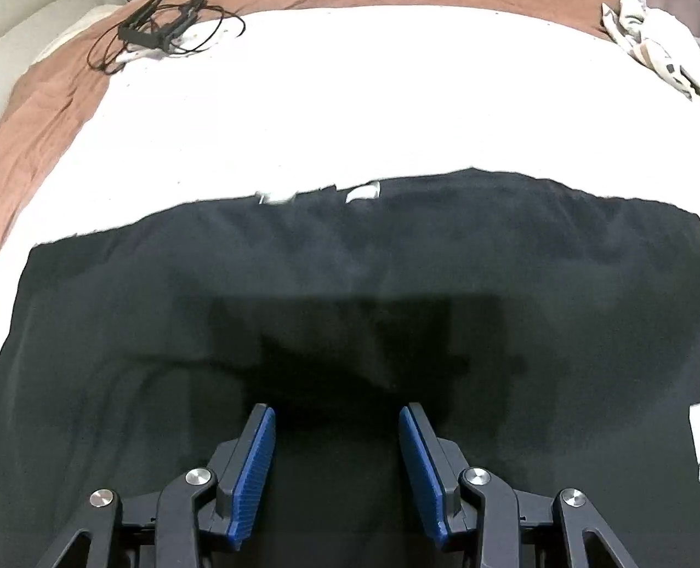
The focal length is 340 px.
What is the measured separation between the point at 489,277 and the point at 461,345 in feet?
0.081

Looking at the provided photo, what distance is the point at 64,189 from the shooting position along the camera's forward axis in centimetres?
27.3

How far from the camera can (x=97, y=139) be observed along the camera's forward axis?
1.056ft

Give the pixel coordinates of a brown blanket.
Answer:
(2,137)

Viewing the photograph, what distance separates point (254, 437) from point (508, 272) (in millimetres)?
95

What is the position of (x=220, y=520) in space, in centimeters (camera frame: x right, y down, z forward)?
(-2.8, 5.0, 5.5)

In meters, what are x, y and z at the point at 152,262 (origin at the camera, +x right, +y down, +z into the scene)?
(-0.081, -0.011, 0.123)

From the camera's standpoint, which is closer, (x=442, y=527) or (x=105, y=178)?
(x=442, y=527)

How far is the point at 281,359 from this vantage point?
105mm

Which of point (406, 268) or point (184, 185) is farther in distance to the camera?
point (184, 185)

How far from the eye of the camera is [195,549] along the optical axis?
4.3cm

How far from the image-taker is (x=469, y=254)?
0.108 meters

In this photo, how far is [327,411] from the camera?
0.100 metres

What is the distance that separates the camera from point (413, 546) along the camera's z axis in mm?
80

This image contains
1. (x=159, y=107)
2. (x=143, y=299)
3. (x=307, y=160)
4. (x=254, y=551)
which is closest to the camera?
(x=254, y=551)

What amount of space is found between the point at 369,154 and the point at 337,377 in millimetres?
144

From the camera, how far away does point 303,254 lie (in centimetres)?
11.4

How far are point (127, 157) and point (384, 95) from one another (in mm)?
246
